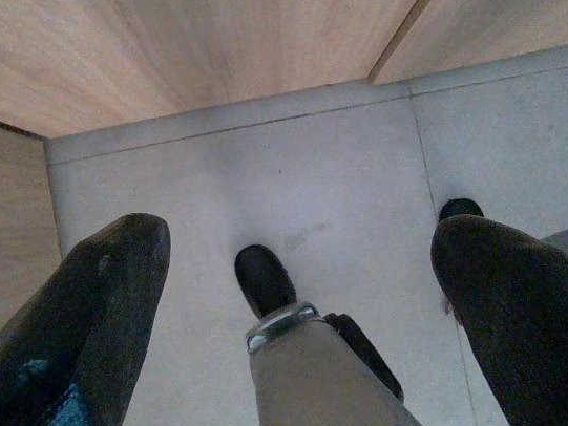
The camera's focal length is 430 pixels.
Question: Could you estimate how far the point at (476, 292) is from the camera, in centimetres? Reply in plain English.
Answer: About 8.5 centimetres from the camera.

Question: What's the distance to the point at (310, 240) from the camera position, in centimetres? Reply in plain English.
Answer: The camera is 65.1 centimetres from the point at (310, 240).

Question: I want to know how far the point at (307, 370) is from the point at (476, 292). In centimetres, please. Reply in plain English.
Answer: About 17.3 centimetres apart.

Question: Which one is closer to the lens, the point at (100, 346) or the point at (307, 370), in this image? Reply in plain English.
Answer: That's the point at (100, 346).

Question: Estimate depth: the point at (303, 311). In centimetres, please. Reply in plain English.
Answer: 35.1 centimetres.

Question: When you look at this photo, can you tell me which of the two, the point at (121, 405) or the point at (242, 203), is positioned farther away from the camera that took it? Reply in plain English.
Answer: My answer is the point at (242, 203).

